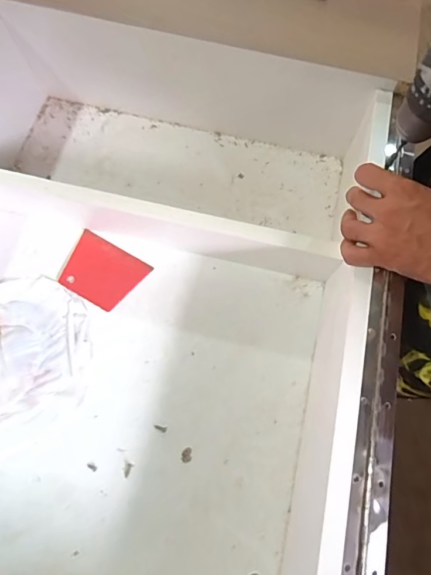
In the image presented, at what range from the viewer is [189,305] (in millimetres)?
576

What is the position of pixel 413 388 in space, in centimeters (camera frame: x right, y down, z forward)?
(25.5, 12.4, 52.6)

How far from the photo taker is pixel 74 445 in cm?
54.0

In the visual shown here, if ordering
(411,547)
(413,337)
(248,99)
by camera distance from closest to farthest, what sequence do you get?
(413,337), (248,99), (411,547)

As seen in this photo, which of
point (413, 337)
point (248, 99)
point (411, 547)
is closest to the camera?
point (413, 337)

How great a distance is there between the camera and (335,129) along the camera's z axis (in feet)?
1.837

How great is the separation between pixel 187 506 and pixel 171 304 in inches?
9.23

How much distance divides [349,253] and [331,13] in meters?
0.319

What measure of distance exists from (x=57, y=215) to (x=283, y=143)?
13.70 inches

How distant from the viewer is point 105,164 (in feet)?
2.058

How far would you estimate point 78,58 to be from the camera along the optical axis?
56.1cm

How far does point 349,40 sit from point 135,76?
0.961 feet

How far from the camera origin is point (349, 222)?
1.377 feet

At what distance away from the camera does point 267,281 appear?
0.579m

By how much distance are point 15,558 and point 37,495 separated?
5.9 cm

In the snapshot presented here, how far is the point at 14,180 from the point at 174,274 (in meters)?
0.228

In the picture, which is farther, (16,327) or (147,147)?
(147,147)

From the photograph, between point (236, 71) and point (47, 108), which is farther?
point (47, 108)

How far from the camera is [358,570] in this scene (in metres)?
0.355

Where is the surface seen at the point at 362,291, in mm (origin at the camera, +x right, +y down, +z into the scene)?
(152, 1, 414)

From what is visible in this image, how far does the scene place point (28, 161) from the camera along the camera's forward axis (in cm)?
63.3

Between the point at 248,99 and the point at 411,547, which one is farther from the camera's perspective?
the point at 411,547

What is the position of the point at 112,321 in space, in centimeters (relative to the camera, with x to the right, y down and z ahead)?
(-12.9, 3.7, 57.1)
